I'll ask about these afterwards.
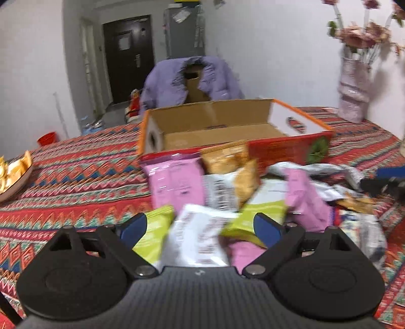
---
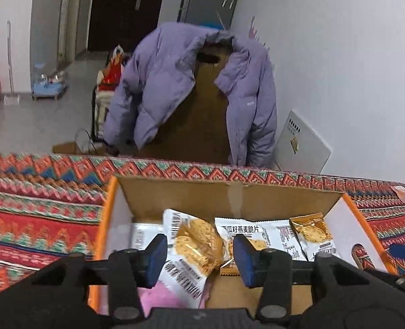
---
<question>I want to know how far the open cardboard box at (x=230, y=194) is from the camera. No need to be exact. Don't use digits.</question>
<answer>One foot</answer>
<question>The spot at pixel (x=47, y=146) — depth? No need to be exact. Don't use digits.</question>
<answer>Five feet</answer>
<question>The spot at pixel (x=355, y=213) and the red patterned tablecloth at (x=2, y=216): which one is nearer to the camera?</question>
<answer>The red patterned tablecloth at (x=2, y=216)</answer>
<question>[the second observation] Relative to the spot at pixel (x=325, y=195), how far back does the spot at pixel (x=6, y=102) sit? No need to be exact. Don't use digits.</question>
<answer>Five feet</answer>
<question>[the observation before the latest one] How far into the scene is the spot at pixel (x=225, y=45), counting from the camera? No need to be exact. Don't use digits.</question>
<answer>Six feet</answer>
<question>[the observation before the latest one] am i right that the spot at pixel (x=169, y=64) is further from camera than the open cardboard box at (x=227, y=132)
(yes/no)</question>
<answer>Yes</answer>
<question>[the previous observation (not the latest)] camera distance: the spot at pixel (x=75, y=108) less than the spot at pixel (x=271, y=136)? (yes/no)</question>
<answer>No</answer>
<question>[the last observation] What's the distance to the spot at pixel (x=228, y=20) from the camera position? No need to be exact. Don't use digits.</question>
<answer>Eight feet</answer>
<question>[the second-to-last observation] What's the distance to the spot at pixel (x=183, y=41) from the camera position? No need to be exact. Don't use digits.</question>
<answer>Eight feet</answer>
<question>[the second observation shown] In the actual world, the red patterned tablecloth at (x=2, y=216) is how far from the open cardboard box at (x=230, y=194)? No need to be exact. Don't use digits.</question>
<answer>One foot</answer>
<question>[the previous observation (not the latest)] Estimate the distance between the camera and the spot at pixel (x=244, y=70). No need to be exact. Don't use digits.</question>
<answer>Five feet</answer>
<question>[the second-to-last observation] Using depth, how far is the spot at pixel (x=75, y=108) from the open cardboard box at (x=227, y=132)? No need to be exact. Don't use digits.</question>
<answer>Eight feet</answer>
